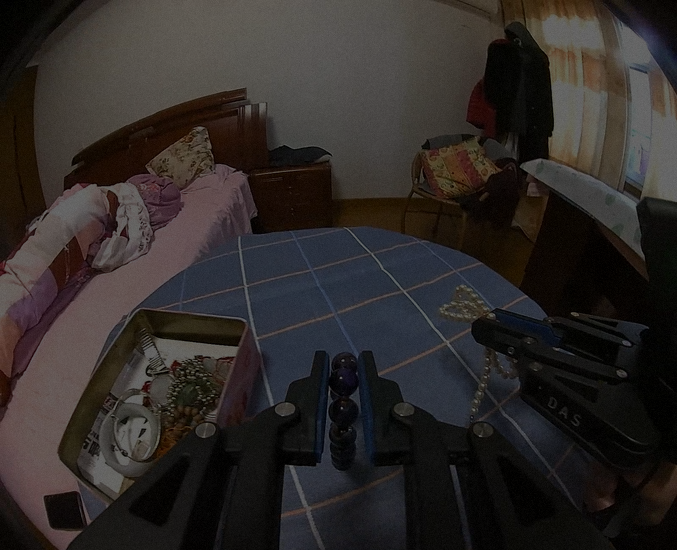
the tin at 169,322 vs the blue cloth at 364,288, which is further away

the blue cloth

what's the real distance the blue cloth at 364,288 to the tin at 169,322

about 9.2 inches

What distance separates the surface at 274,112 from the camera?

about 60.3 inches

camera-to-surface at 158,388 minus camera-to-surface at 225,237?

about -32.7 inches

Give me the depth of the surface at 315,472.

about 6.3 inches

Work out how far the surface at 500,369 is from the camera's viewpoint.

about 6.4 inches

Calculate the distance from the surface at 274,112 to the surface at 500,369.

about 79.8 inches

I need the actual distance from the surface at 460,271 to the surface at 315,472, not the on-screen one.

about 12.2 inches

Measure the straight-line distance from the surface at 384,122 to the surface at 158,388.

about 84.4 inches

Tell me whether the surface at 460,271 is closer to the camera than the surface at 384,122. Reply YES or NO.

YES

